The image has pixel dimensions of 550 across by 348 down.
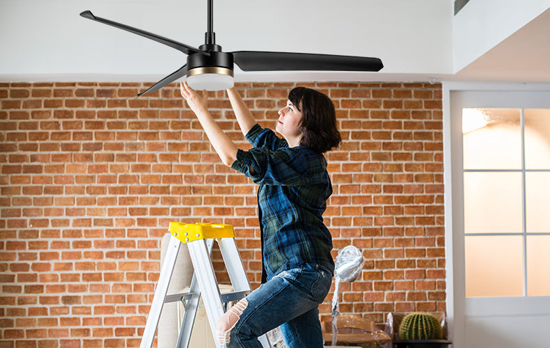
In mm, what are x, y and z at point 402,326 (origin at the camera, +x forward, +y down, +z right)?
(3219, 995, 832)

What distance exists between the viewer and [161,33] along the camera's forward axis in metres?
3.08

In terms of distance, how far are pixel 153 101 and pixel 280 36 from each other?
983mm

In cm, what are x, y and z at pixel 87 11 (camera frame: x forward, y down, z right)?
(128, -42, -49)

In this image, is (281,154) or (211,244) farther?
(211,244)

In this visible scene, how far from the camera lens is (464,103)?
3.50 metres

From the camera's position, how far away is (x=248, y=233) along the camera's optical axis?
11.0ft

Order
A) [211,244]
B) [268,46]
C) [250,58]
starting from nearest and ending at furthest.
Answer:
[250,58]
[211,244]
[268,46]

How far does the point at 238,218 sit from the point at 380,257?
100 cm

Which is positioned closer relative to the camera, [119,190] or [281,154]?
[281,154]

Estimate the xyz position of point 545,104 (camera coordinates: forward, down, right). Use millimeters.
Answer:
(3512, -497, 1922)

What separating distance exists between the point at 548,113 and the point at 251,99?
6.95ft

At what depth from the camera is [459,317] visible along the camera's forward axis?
11.2 ft

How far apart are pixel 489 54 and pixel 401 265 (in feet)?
4.83

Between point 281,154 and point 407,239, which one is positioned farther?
point 407,239

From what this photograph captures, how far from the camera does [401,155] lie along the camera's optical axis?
3.43 meters

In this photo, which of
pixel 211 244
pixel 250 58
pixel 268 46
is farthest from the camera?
pixel 268 46

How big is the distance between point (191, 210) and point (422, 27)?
1927 millimetres

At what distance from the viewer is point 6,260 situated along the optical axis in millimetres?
3289

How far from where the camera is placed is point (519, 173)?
353cm

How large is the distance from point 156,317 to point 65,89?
2.10m

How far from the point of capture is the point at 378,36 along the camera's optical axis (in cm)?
312

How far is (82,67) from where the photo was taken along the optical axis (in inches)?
122
